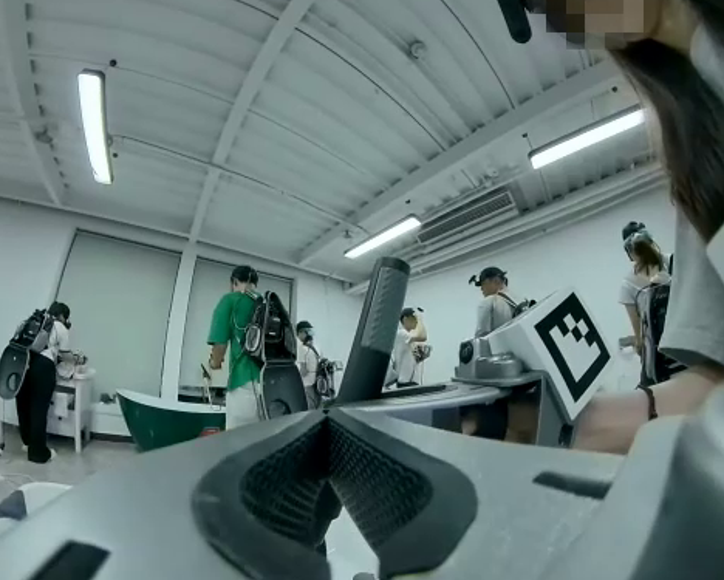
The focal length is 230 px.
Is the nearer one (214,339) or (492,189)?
(214,339)

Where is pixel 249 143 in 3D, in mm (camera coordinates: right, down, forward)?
(-973, -1361, 1767)

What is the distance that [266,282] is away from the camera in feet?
11.991

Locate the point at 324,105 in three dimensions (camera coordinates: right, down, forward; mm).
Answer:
(-250, -1466, 1565)

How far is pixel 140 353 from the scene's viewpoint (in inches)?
81.66

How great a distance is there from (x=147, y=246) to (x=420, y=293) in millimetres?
4308

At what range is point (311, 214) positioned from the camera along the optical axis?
9.424 ft

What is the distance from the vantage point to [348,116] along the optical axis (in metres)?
1.690

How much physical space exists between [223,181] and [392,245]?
2589 mm

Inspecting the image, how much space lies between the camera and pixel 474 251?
3.442 m

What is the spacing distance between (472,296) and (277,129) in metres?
3.243

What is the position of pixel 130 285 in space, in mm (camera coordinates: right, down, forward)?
(-2975, -82, 2153)

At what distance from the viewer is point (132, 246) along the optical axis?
223.5 centimetres

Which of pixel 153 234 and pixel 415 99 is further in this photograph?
pixel 153 234

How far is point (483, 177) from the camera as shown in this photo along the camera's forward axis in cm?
240.6

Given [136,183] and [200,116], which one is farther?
[136,183]

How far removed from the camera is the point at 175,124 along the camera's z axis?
1.365 metres

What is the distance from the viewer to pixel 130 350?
1996 mm

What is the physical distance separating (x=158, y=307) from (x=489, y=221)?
4.447m

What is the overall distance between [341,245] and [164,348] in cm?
295.1

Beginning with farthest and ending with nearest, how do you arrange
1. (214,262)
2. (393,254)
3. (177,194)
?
1. (393,254)
2. (214,262)
3. (177,194)

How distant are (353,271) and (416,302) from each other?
4.539ft

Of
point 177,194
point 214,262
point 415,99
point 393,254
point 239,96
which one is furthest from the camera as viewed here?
point 393,254
